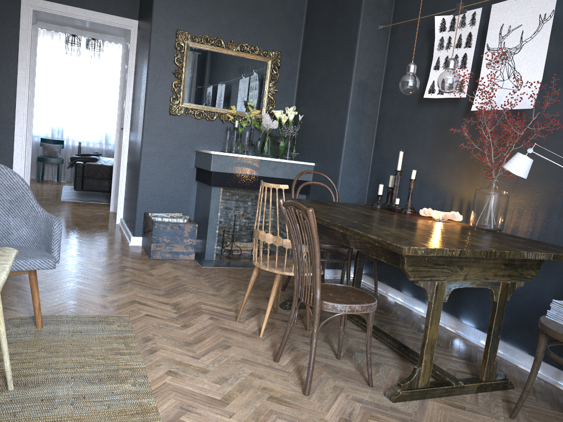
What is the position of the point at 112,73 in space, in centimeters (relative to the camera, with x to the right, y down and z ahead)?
(-331, -285, 954)

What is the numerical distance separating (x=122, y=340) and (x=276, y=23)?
11.7 feet

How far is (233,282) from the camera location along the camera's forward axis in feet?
12.3

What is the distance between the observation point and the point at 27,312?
8.66ft

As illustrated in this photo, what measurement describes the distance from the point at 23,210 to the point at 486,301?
267 centimetres

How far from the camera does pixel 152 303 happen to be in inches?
120

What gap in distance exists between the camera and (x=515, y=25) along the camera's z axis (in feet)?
9.22

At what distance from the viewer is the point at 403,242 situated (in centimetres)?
191

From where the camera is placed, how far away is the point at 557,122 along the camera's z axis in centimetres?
264

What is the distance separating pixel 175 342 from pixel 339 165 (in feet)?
7.34

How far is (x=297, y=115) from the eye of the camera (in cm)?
499

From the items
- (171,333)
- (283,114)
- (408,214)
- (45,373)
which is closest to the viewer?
(45,373)

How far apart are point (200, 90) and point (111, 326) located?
8.92 ft

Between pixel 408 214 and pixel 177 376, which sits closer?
pixel 177 376

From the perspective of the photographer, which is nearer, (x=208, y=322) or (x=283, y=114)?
(x=208, y=322)

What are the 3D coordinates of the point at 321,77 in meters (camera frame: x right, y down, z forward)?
(0.37, -1.32, 4.55)

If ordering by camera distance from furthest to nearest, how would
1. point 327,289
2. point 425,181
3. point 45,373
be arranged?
point 425,181, point 327,289, point 45,373

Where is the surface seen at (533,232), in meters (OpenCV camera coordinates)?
(1.41, 0.08, 2.74)

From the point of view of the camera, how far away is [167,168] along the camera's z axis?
465 centimetres

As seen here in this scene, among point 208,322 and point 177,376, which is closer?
point 177,376

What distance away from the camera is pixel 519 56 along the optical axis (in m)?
2.78

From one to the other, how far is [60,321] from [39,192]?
222 inches

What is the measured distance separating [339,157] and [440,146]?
37.0 inches
